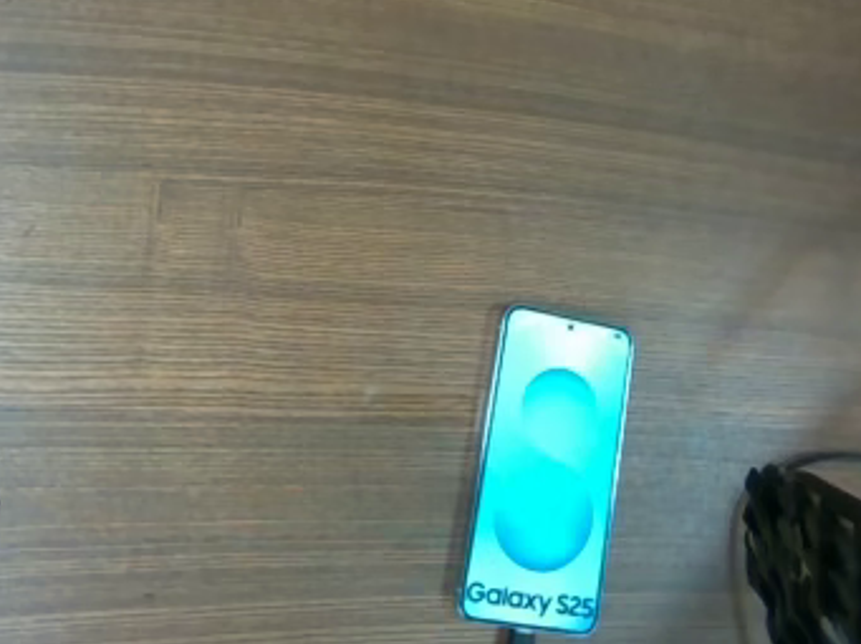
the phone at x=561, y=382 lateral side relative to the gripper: right
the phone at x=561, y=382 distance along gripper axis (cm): 25.3
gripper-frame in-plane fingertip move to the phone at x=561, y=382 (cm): right 8.6 / down 17.7
